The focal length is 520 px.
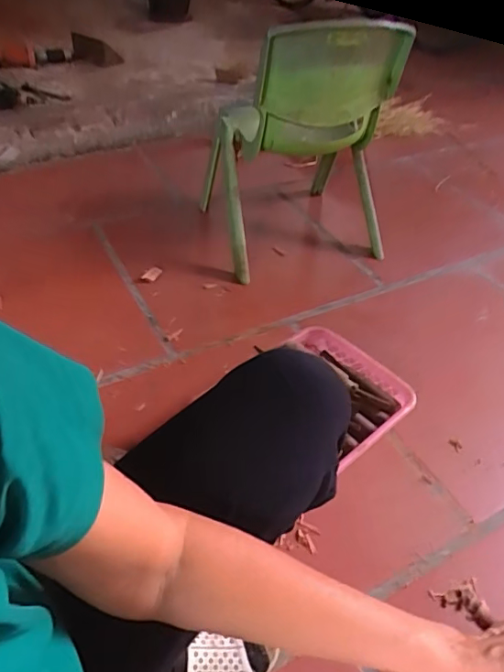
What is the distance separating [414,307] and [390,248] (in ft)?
1.559

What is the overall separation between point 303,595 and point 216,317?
78.4 cm

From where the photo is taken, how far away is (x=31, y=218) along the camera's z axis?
1245 mm

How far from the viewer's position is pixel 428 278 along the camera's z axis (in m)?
1.216

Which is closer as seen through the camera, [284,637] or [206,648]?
[284,637]

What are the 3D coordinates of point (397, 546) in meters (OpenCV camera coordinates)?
(0.204, 0.296, 0.725)

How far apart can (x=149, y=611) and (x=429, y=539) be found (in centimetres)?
51.6

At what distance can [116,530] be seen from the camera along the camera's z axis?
0.299 metres

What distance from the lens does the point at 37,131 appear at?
124.1 cm

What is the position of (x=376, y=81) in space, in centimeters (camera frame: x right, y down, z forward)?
(25.3, -51.8, 104.9)

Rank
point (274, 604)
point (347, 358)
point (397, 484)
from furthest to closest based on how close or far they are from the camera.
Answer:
point (347, 358) > point (397, 484) > point (274, 604)

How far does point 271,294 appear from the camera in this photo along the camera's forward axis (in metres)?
1.154

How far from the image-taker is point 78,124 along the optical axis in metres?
1.407

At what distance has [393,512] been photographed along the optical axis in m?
0.750

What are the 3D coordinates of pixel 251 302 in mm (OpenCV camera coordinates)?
(-1, -74, 1137)

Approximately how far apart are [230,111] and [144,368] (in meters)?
0.631

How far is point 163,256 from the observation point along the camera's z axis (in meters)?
1.143

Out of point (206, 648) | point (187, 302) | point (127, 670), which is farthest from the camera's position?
point (187, 302)

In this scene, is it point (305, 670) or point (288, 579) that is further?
point (305, 670)

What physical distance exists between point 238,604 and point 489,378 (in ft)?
2.662

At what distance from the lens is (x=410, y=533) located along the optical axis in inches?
29.09

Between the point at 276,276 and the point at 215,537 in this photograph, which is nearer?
the point at 215,537

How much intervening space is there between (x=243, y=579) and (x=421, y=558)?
45.6 cm
